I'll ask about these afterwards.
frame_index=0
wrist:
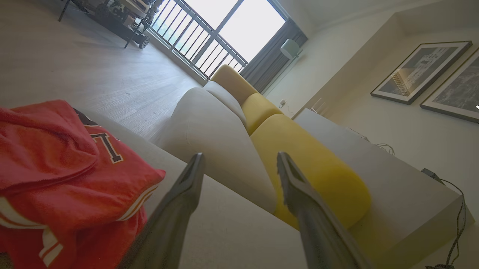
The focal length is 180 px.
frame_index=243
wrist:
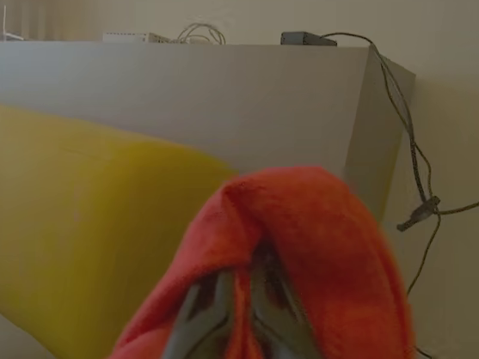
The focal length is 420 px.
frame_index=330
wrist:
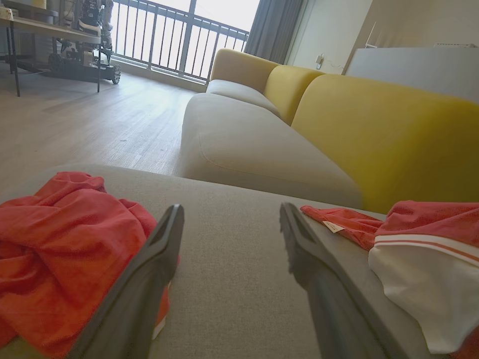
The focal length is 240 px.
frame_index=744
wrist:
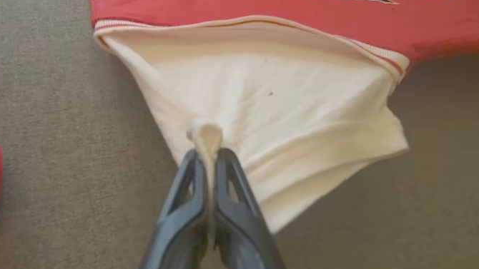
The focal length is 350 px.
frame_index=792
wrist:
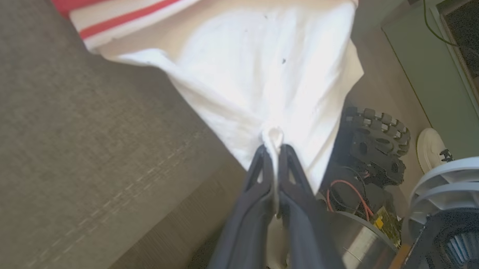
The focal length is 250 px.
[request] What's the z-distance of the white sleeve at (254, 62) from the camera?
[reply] 0.122 m
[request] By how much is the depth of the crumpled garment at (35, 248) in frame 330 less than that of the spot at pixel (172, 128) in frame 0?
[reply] 0.636 m
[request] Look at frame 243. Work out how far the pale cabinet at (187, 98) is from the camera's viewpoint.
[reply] 0.979 m
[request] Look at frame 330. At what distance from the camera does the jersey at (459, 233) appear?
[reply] 0.249 m
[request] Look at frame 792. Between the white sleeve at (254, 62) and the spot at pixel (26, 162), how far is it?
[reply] 0.111 m
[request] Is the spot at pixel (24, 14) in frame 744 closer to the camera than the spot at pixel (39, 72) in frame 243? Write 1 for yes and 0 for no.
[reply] 1
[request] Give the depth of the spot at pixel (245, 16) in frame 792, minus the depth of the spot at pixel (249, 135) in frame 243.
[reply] -0.744 m
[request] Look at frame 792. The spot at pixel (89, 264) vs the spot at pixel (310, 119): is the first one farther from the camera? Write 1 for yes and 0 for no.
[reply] 1
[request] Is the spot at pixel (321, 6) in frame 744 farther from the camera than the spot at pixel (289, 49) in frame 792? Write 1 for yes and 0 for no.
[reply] 1
